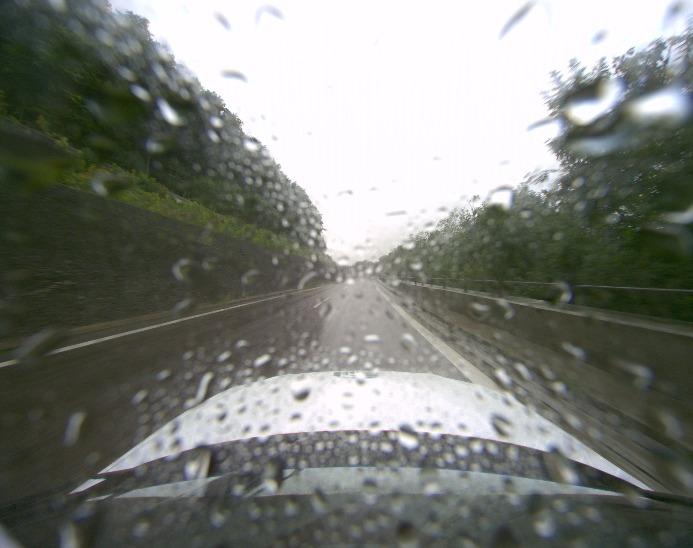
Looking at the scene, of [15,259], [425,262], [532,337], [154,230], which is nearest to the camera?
[532,337]

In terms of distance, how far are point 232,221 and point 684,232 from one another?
35.5 metres

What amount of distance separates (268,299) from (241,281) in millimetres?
2163

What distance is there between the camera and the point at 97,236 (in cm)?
859

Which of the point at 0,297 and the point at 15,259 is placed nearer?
the point at 0,297

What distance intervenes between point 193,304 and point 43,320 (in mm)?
5608

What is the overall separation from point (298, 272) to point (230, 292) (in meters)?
17.6

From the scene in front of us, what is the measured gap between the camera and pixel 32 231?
274 inches

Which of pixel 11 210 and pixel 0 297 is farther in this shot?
pixel 11 210

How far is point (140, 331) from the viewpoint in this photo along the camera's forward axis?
7.36 metres

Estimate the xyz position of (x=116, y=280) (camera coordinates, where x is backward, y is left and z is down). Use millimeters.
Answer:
(-8791, 7960, 281)

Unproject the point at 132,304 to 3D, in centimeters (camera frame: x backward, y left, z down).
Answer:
(-901, 761, 110)

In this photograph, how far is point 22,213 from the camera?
682 centimetres

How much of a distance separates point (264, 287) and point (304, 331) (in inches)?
598

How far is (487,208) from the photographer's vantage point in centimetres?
1919

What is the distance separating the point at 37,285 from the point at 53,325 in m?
1.06

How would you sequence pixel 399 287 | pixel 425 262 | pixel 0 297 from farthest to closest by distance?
pixel 425 262 > pixel 399 287 > pixel 0 297

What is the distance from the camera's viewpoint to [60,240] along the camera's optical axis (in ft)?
24.7

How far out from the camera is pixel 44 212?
24.2ft

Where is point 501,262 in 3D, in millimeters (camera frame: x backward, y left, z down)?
(-17397, -10043, -651)

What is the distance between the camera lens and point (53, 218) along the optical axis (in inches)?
296

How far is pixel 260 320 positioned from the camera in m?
8.83

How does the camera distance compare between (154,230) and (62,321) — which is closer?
(62,321)
